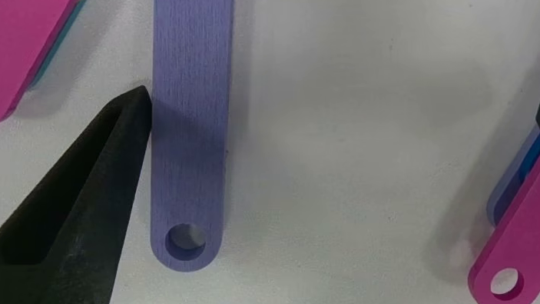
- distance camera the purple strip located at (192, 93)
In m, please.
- 0.121 m
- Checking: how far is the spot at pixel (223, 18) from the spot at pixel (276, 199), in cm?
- 5.0 cm
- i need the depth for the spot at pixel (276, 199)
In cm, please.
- 13.6 cm
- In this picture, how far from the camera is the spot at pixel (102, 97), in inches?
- 5.1 in
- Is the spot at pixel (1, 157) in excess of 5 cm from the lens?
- yes
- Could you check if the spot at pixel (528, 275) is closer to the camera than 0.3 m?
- yes
